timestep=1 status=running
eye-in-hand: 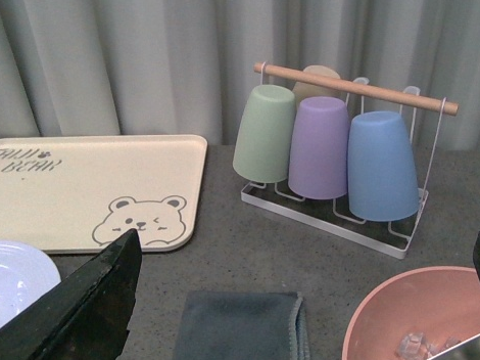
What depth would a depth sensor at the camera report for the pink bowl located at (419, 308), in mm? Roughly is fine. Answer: 341
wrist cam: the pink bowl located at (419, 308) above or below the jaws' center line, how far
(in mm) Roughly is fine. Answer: down 218
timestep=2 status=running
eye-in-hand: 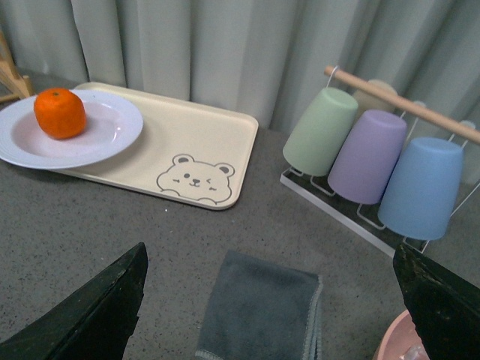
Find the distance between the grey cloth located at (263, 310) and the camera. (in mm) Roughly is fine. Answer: 324
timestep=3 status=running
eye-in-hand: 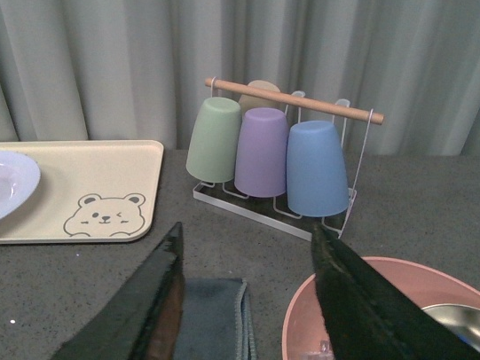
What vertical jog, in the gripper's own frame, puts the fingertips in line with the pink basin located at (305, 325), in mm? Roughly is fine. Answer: down 220
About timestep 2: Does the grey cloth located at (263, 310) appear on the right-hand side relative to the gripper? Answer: yes
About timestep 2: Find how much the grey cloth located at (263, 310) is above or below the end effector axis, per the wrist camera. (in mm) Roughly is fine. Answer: down 212
